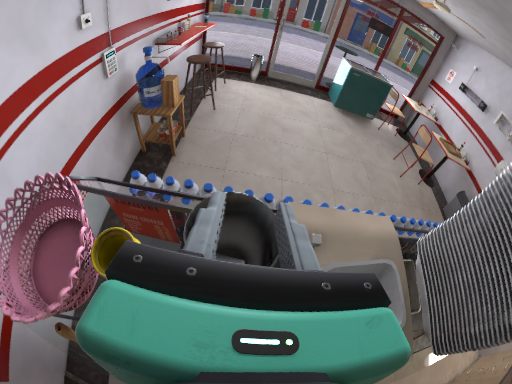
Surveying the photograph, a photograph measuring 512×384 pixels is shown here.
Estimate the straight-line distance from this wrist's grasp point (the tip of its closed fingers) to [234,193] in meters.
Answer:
0.04

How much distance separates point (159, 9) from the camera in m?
1.42

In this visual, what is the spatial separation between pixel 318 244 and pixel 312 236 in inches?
0.61

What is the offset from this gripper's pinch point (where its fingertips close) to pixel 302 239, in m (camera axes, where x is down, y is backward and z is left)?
(0.015, 0.044, -0.032)

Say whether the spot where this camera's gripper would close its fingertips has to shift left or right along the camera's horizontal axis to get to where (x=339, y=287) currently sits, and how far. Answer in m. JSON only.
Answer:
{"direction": "right", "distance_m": 0.037}

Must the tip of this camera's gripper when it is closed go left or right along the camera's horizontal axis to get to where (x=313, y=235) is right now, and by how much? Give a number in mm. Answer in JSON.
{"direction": "right", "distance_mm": 91}

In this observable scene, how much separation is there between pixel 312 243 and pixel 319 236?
0.057ft

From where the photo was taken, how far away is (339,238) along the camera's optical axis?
1.056ft

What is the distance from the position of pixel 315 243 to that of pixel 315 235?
0.043 feet

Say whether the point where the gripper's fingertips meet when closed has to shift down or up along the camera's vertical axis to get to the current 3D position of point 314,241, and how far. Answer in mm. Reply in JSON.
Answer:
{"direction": "down", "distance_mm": 61}

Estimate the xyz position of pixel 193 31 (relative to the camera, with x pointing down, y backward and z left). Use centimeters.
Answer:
(-208.7, -207.2, 81.3)

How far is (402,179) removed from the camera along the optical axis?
2636 millimetres

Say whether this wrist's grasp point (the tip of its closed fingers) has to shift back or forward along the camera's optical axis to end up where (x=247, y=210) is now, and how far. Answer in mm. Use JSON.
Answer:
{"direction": "forward", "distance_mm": 47}

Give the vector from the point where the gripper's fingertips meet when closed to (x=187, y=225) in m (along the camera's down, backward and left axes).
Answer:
(0.016, -0.005, 0.054)

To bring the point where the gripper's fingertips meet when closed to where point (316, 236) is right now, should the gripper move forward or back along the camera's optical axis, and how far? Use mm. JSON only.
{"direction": "forward", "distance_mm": 140}

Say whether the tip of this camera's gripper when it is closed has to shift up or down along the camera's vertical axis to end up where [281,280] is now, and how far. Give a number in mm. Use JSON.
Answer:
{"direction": "down", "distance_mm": 20}

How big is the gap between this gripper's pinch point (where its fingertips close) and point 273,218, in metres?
0.03

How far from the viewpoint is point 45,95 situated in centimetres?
64.0

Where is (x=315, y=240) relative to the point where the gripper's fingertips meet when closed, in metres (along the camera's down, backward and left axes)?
(0.060, -0.136, -0.094)

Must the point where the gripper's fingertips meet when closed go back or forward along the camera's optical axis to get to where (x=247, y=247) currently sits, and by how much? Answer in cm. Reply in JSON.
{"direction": "forward", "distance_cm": 9.6}
